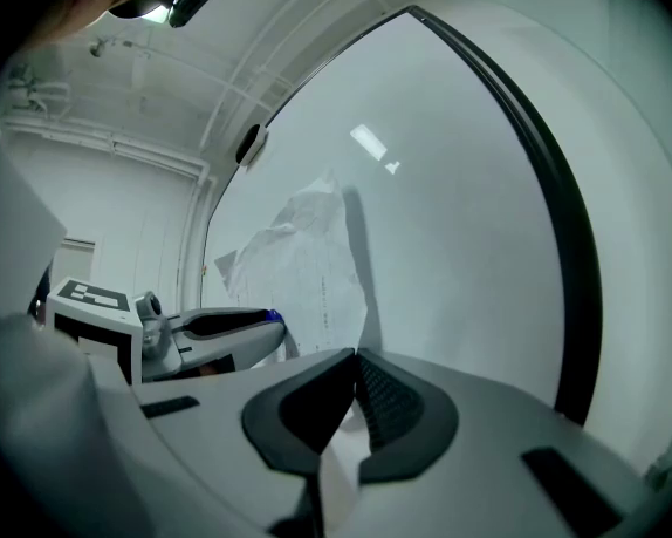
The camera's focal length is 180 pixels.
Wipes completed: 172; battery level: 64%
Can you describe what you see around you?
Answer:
My gripper's dark-tipped jaws are at the bottom of the view, facing a large white board with a dark frame. A crumpled paper is against the board, and another gripper-like device with a black-and-white marker is on the left. Behind it are white walls and a ceiling with pipes.
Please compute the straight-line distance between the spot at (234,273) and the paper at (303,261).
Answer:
About 18.9 cm
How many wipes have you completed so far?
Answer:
172 wipes
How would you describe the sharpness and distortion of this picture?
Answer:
The view is strongly curved by a wide-angle lens, and parts close to the camera look blurry.
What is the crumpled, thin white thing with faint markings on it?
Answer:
A wrinkled piece of paper
